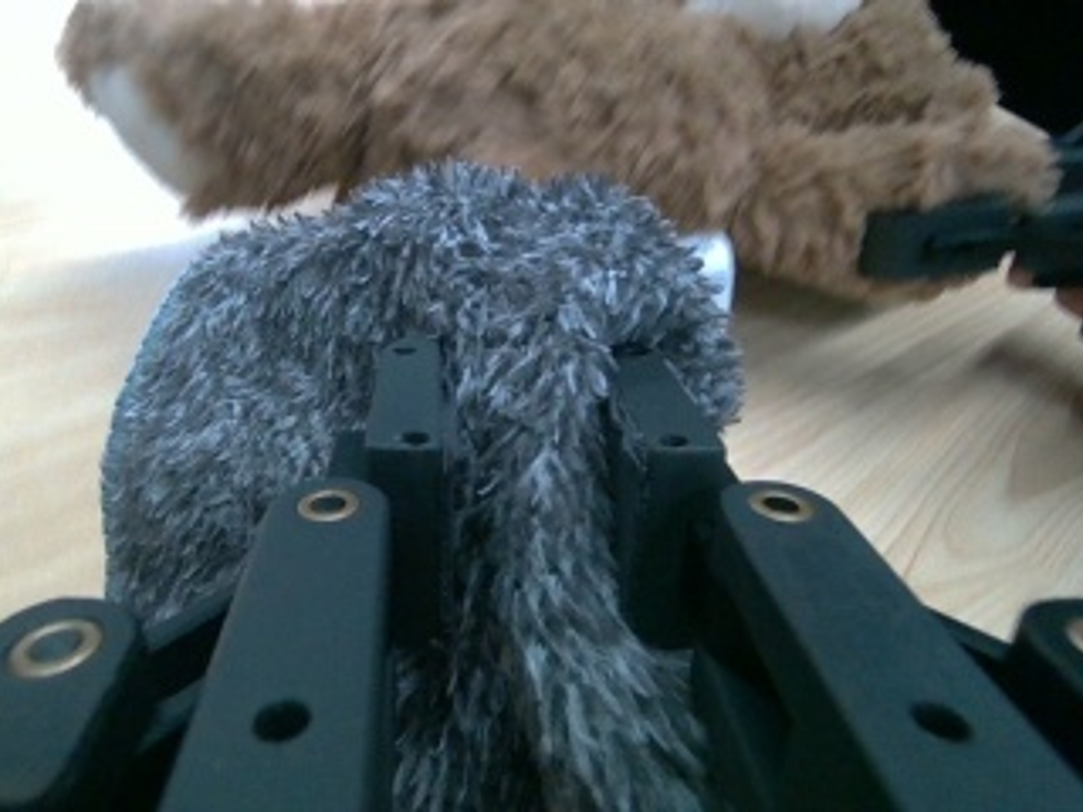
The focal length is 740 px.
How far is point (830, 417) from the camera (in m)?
0.28
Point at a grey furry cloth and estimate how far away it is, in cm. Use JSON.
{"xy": [543, 275], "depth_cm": 10.7}
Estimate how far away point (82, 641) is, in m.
0.06
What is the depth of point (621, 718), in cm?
7.6
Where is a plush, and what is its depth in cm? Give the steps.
Pixel: (786, 116)
Edges: (133, 148), (1047, 148)
Apparent span = 1047 − 133 = 914 px
Actual span ≈ 29.0 cm
Depth = focal length × actual span ÷ apparent span = 740 × 29.0 ÷ 914 = 23.5 cm
